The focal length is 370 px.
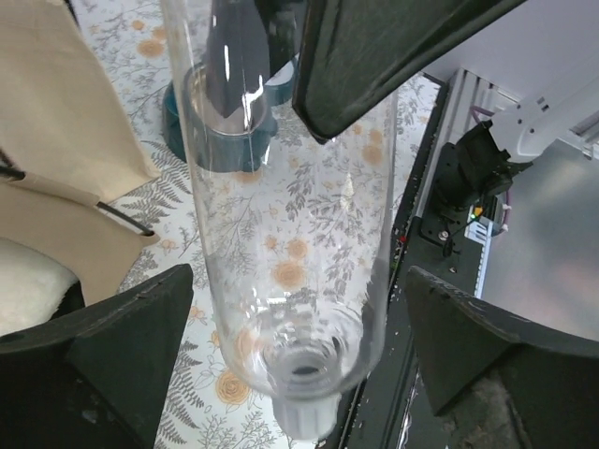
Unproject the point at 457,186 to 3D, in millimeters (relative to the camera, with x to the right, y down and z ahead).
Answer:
(235, -62, 547)

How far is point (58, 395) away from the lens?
69mm

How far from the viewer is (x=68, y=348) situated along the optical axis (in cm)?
7.2

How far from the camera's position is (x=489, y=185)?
492mm

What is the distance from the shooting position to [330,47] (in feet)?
0.258

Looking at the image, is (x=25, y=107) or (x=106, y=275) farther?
(x=106, y=275)

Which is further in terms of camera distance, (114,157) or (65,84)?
(114,157)

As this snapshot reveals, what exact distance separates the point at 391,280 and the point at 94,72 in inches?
16.70

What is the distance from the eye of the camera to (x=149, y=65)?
570mm

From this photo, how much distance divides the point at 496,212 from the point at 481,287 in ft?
0.458

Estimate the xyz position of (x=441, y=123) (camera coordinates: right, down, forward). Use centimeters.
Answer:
(25.7, -19.2, 66.5)

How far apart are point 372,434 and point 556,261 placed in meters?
0.422

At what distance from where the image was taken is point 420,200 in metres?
0.577

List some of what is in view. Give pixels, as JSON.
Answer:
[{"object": "clear plastic bottle", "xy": [281, 233]}]

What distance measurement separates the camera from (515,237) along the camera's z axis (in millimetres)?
597

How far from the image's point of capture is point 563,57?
65.6 cm

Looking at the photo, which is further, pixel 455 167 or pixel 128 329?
pixel 455 167

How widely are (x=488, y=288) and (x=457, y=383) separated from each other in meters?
0.509
